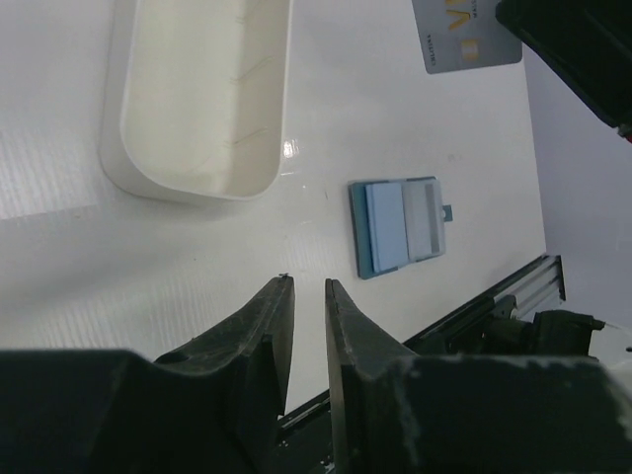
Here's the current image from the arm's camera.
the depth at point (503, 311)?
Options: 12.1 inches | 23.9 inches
23.9 inches
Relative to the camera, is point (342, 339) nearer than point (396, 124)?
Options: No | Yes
Yes
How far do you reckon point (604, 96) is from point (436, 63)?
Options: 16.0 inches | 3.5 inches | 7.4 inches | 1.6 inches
3.5 inches
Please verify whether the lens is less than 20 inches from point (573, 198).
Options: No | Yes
No
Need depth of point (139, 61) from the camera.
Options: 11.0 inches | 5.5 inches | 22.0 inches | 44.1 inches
11.0 inches
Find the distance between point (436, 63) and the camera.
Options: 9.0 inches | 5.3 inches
9.0 inches
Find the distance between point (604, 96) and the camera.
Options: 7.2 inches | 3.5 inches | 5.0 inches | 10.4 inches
7.2 inches
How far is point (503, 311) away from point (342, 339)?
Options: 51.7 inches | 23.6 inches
23.6 inches
